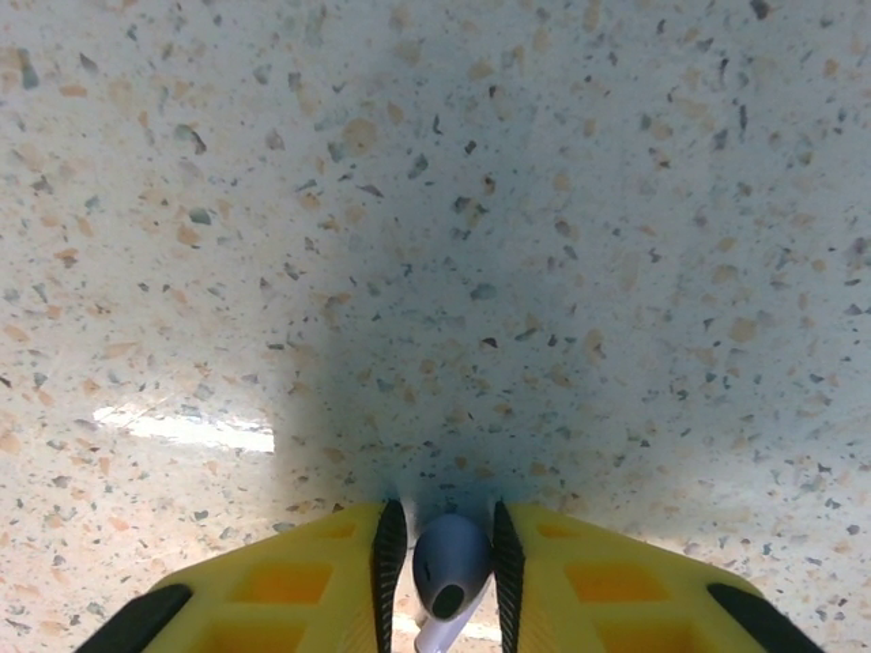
The Euclidean distance from the gripper fingertips to the lilac earbud is 11 mm.
